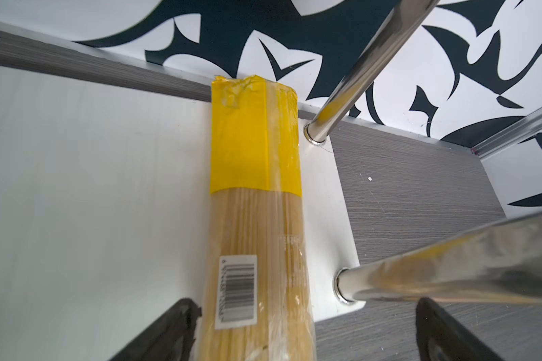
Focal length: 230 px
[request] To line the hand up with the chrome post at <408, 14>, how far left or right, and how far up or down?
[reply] Approximately 7.6 centimeters right and 11.6 centimeters up.
